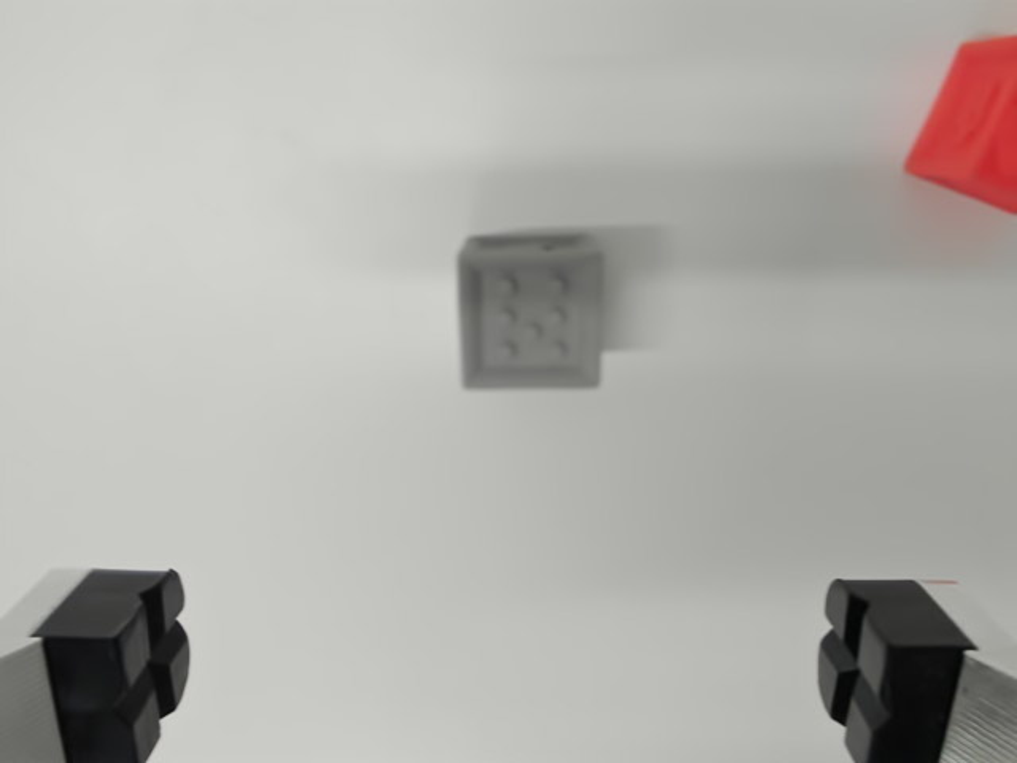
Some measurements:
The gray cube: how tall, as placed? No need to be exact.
About 2 inches.
